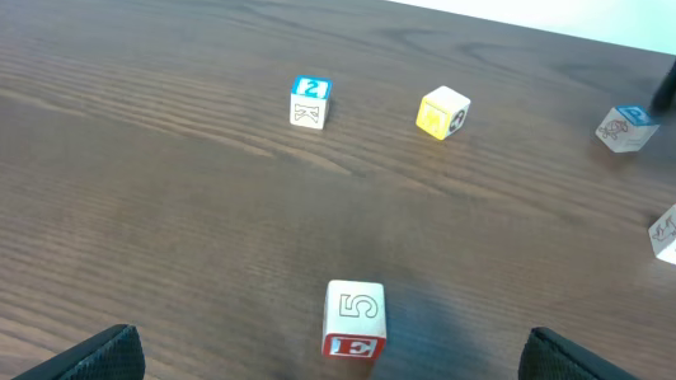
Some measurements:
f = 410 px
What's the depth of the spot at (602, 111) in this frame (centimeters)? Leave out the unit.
42.5
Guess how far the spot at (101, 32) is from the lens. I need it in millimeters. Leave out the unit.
426
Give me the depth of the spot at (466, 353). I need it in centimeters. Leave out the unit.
22.9
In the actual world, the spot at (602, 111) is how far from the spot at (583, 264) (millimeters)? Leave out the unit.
218
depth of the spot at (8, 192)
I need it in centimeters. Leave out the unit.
26.9
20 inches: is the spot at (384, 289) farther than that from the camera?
no
